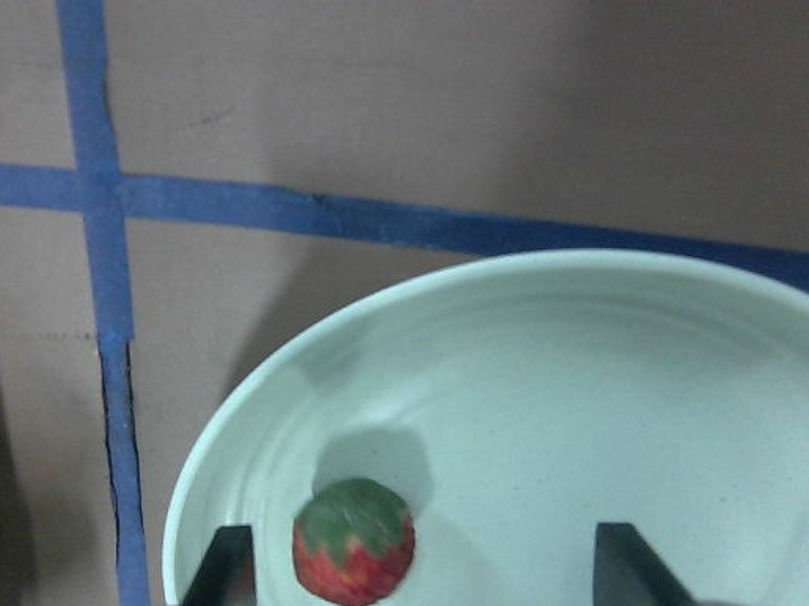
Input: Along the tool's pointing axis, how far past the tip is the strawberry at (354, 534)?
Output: ~1.3 centimetres
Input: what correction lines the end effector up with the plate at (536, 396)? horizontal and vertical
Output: right: 2.7 centimetres and up: 3.0 centimetres
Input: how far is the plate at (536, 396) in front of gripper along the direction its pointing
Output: ~2.2 centimetres
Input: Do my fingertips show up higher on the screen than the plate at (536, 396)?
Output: nope
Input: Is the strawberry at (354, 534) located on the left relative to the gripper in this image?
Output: yep
